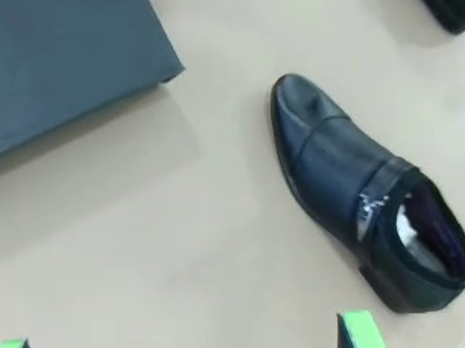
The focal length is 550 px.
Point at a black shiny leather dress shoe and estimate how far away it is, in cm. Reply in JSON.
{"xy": [360, 190], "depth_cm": 47.5}
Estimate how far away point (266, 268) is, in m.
0.503
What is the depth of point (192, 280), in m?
0.483
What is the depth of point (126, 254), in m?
0.478
